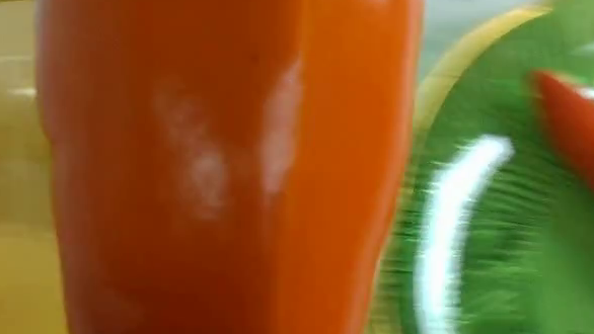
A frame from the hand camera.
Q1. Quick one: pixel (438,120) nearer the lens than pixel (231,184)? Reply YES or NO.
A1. NO.

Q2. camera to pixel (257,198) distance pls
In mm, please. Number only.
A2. 82

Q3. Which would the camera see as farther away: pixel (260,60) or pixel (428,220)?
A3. pixel (428,220)

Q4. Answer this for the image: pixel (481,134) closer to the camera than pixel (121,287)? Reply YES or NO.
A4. NO.

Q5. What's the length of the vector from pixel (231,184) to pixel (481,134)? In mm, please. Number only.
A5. 284

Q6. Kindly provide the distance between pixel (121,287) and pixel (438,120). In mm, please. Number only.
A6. 259

